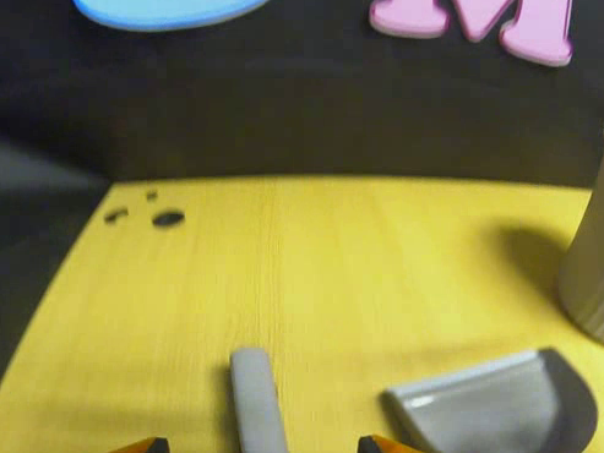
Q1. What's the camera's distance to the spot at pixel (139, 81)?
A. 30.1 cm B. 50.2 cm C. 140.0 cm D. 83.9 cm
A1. B.

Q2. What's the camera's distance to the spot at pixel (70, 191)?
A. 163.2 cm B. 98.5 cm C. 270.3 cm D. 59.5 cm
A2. D.

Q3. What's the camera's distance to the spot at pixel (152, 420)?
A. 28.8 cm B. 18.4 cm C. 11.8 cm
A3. A.

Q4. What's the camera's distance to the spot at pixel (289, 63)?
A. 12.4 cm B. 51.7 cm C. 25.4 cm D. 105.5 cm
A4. B.

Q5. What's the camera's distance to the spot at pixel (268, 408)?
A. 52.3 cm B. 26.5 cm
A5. B.

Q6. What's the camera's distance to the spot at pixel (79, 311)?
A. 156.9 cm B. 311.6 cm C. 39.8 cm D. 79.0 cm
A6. C.

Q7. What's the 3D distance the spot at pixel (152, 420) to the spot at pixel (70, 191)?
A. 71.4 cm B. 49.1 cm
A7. B.

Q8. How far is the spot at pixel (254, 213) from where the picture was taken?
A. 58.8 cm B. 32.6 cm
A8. A.

